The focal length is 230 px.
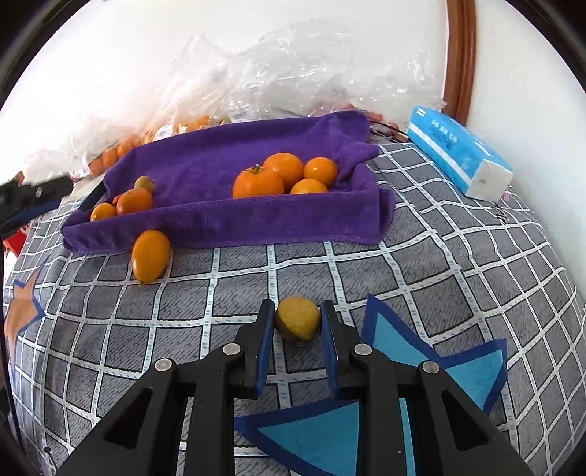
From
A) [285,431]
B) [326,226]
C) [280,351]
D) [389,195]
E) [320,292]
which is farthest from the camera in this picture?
[389,195]

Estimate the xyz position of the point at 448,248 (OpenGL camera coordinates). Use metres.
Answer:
(0.110, 0.000, -0.138)

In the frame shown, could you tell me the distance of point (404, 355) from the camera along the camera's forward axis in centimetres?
10.6

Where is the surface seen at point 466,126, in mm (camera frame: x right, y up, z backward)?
(419, 303, -376)

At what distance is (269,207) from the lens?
0.151m

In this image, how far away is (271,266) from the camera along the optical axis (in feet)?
0.513

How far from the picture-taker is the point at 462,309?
0.112m

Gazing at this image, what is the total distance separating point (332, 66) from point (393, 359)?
1.128ft

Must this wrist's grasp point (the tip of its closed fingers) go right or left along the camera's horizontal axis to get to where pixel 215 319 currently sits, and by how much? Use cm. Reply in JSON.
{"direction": "left", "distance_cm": 5.1}

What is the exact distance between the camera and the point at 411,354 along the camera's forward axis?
0.346 feet

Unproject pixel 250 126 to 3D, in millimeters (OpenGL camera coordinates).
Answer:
(-67, 176, -285)

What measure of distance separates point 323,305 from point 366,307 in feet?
0.119

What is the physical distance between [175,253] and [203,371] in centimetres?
13.0

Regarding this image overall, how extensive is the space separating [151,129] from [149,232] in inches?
13.77

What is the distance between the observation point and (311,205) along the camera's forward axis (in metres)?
0.151

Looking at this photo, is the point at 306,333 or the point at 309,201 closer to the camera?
the point at 306,333

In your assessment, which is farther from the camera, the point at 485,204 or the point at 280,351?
the point at 485,204

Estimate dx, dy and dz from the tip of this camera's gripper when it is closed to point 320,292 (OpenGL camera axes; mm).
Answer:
(13, 10, -10)

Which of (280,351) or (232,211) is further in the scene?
(232,211)

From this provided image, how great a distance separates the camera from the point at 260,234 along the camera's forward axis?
0.162 m

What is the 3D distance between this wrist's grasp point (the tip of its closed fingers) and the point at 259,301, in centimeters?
2.5

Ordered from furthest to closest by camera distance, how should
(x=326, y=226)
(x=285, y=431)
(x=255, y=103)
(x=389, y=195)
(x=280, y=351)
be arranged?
1. (x=255, y=103)
2. (x=389, y=195)
3. (x=326, y=226)
4. (x=280, y=351)
5. (x=285, y=431)

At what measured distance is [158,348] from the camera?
0.112 m

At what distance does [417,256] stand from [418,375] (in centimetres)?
10.3

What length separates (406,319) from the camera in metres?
0.120

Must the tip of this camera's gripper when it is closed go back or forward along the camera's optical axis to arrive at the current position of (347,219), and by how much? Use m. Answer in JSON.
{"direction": "forward", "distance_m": 0.026}
